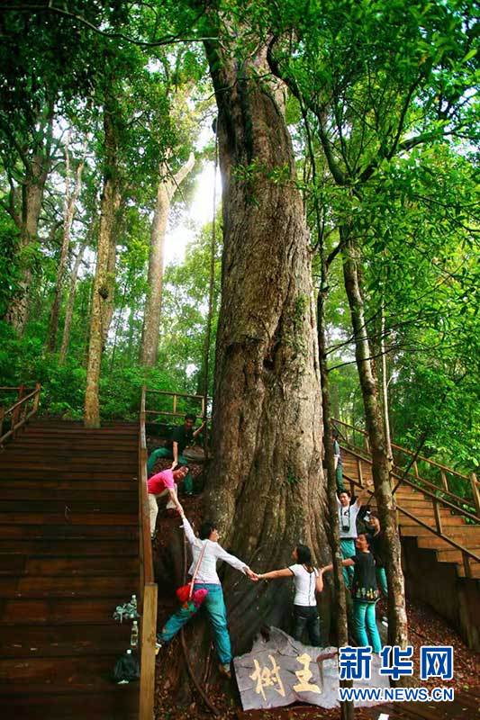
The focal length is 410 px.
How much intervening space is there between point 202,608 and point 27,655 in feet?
5.29

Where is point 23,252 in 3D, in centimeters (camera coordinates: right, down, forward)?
(-551, -274, 1040)

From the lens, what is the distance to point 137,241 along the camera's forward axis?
608 inches

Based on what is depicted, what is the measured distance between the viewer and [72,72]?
4621 mm

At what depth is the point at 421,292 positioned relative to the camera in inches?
179

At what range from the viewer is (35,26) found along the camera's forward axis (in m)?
3.79

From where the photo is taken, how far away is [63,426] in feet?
32.6

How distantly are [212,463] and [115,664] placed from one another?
91.6 inches

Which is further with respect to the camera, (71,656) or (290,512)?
(290,512)

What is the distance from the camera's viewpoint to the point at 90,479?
684cm

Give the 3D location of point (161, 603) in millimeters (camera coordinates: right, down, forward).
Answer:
(-915, 2845, 4762)

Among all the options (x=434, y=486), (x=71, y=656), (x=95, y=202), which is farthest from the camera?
(x=95, y=202)

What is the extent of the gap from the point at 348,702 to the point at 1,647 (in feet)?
10.1

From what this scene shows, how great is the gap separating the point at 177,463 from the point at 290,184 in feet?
15.8

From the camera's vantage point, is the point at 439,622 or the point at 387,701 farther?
the point at 439,622

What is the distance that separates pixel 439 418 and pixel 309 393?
19.3ft

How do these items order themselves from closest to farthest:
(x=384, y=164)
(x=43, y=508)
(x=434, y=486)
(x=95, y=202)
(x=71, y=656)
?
(x=384, y=164)
(x=71, y=656)
(x=43, y=508)
(x=434, y=486)
(x=95, y=202)

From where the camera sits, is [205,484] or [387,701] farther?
[205,484]

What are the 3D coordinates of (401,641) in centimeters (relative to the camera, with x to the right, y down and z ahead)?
(159, 277, 401)

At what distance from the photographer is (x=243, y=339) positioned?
544 centimetres

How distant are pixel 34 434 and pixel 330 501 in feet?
23.8

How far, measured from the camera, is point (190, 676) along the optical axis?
150 inches

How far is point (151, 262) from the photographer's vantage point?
17875 millimetres
